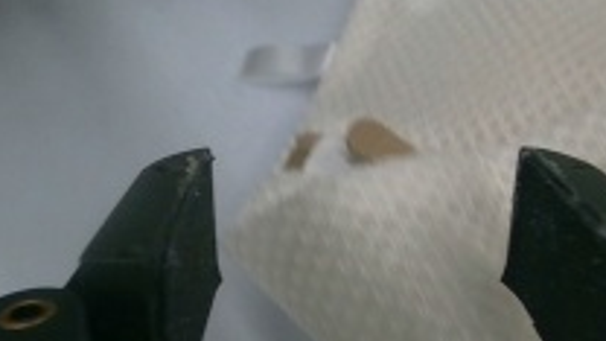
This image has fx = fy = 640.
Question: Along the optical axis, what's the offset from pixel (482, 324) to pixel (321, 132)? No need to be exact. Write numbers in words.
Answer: Two inches.

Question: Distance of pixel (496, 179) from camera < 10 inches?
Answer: Yes.

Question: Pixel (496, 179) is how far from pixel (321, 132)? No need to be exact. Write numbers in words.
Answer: Two inches.

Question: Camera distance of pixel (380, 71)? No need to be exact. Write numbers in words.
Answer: Seven inches.

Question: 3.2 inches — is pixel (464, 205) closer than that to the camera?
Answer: No.

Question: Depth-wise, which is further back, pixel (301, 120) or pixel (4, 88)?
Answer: Pixel (4, 88).

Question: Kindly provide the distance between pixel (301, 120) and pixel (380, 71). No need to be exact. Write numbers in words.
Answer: One inch.

